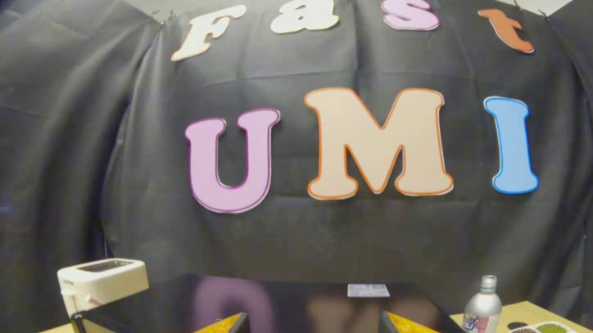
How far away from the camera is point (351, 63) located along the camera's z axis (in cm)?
69.1

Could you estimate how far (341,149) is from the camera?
2.061ft

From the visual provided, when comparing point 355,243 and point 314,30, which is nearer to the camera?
point 355,243

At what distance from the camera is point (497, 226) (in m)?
0.510

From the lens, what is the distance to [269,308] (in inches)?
8.88

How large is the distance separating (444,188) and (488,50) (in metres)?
0.564

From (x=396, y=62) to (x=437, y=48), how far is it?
0.159m

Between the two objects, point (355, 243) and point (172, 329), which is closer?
point (172, 329)

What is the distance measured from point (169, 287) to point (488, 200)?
2.247 feet

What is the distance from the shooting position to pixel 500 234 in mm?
505

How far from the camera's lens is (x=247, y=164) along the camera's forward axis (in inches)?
27.00

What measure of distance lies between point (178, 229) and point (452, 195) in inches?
29.19

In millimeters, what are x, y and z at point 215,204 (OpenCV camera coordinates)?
(-219, 109, 690)

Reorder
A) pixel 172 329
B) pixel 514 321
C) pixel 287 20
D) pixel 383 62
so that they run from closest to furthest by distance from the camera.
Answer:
1. pixel 172 329
2. pixel 514 321
3. pixel 383 62
4. pixel 287 20

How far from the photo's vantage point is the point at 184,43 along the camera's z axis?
0.919 meters

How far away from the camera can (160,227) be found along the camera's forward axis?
0.727 metres

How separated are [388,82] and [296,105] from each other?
0.253m

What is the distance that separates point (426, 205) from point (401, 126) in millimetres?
225

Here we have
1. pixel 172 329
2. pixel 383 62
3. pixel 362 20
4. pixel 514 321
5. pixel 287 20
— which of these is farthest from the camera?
pixel 287 20

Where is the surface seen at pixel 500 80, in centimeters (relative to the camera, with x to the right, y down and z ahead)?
(57.0, -32.6, 57.4)

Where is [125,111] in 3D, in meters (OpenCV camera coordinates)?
(-0.647, -0.270, 0.853)

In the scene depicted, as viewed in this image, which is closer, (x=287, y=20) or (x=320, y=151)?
(x=320, y=151)

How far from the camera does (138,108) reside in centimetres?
84.5
